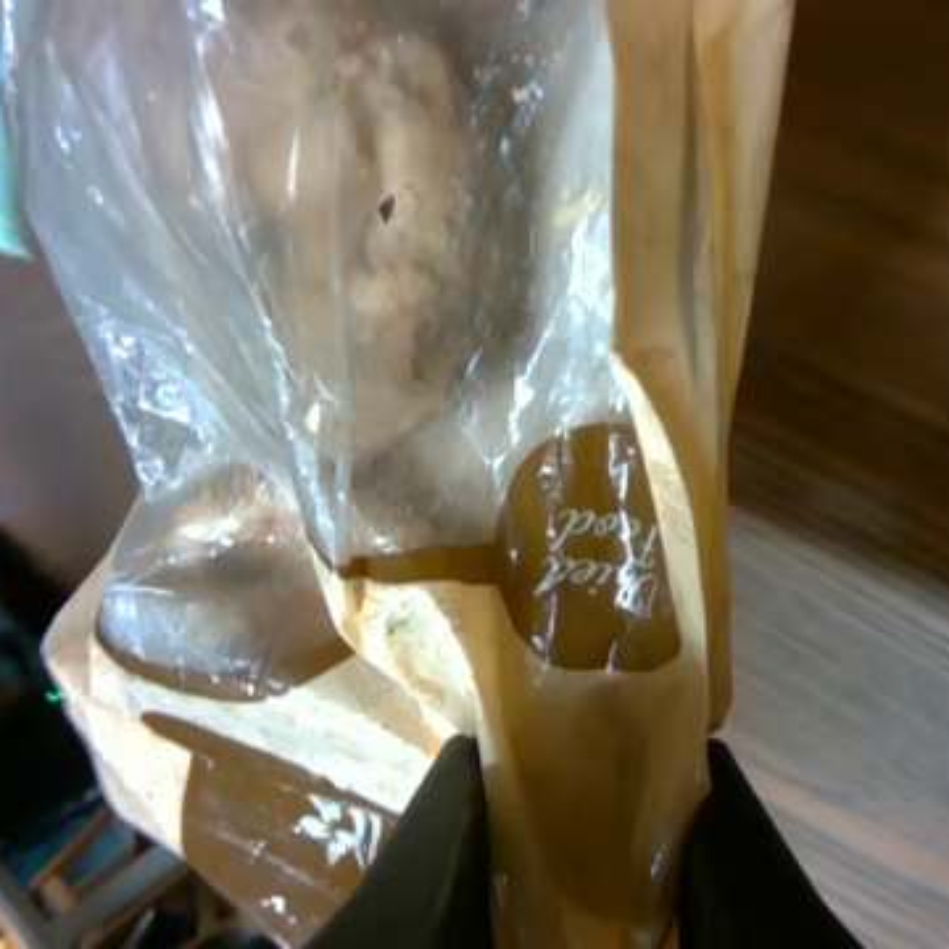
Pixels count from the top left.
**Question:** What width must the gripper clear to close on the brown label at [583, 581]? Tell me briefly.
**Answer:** About 1.7 centimetres across.

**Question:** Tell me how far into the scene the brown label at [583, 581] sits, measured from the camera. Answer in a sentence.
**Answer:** The camera is 8.5 centimetres from the brown label at [583, 581].

